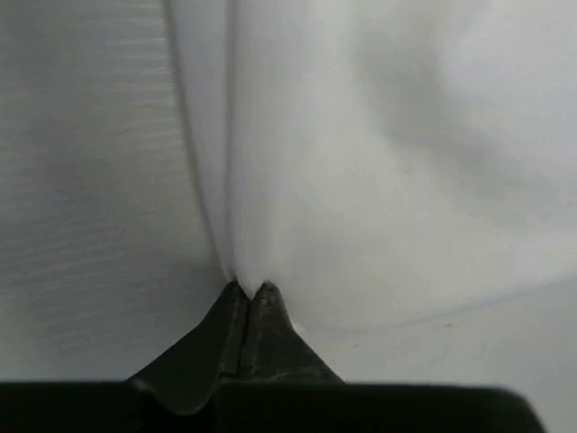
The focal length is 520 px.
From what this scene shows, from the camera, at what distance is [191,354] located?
0.09 metres

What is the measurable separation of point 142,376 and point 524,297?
17.7 centimetres

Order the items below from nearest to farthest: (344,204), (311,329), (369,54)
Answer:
(369,54) → (344,204) → (311,329)

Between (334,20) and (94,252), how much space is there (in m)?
0.08

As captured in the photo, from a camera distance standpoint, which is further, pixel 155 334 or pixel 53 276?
pixel 155 334

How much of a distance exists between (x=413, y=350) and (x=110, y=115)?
0.14m

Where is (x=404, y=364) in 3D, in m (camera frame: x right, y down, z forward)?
(0.045, 0.058, 0.202)

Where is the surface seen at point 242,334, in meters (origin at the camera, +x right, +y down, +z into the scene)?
(-0.009, 0.024, 0.103)

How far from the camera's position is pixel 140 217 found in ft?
0.41

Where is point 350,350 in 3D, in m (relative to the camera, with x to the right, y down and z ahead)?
(0.022, 0.048, 0.186)

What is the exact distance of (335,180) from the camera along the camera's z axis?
14.4 cm

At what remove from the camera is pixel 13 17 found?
0.10 metres

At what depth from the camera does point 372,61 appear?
12.9cm

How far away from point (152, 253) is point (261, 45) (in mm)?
57

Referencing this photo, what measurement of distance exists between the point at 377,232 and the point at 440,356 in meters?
0.08

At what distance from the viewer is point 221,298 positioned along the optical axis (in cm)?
12.9

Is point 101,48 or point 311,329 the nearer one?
point 101,48

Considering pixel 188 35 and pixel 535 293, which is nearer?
pixel 188 35

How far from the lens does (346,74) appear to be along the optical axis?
12.8 cm

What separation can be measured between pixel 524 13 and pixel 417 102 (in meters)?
0.04

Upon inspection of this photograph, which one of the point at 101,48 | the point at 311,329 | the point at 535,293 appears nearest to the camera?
the point at 101,48

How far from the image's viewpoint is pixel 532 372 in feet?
0.80

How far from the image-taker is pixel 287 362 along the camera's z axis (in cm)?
8.8
